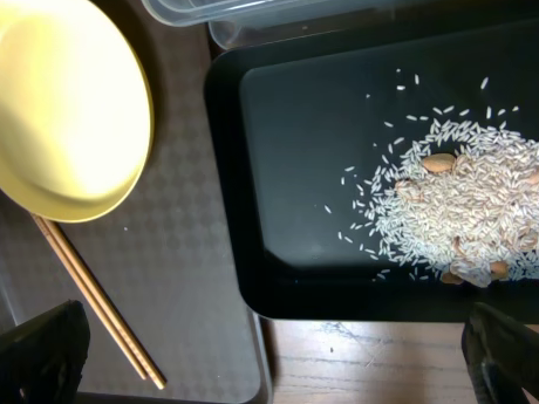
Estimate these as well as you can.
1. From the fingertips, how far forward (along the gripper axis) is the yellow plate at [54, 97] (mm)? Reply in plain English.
About 248 millimetres.
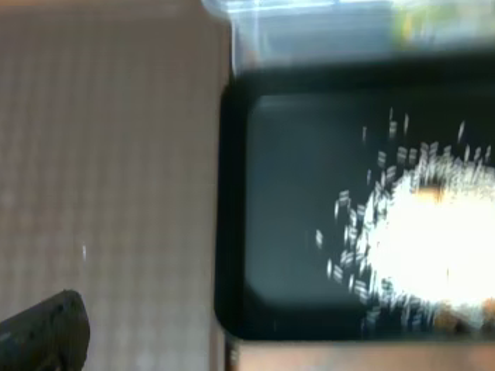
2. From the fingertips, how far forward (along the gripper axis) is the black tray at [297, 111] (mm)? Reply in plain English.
About 267 millimetres.
